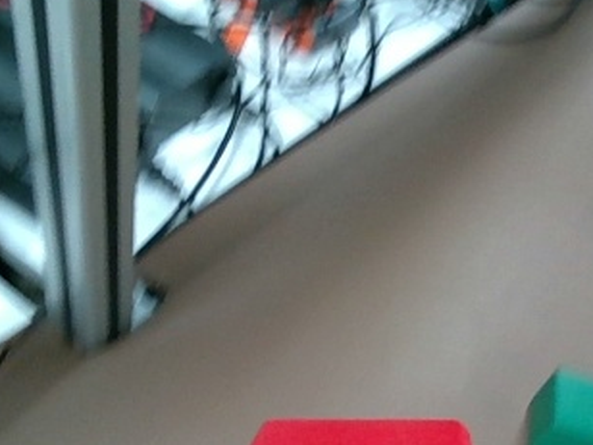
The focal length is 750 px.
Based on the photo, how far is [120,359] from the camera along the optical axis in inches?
21.22

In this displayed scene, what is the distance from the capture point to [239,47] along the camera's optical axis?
80.3cm

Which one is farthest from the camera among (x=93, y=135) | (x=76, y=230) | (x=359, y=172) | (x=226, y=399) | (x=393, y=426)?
(x=359, y=172)

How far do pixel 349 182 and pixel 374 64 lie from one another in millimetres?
189

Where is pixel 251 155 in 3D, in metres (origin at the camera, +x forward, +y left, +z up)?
(0.711, 0.039, 0.061)

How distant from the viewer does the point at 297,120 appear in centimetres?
75.7

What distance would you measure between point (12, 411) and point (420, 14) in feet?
2.201

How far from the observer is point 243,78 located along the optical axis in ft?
2.513

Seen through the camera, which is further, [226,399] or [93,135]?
[226,399]

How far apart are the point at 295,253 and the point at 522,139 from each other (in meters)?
0.331

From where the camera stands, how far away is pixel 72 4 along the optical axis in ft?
1.066

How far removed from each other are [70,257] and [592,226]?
0.521 metres

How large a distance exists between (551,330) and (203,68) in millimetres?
391

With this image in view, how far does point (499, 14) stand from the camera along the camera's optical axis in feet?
3.299

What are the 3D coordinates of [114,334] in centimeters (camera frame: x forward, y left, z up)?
(53.8, 12.5, -7.9)

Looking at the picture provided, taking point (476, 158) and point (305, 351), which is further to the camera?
point (476, 158)

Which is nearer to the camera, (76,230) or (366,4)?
(76,230)

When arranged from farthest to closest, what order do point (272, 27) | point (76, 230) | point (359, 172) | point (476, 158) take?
point (272, 27), point (476, 158), point (359, 172), point (76, 230)

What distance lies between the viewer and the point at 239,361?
21.87 inches

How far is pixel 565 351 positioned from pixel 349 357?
0.647 feet

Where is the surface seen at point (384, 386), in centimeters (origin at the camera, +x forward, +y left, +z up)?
(56.2, -6.8, -12.6)

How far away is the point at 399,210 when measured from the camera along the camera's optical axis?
69.9 cm

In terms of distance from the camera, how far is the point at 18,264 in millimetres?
572
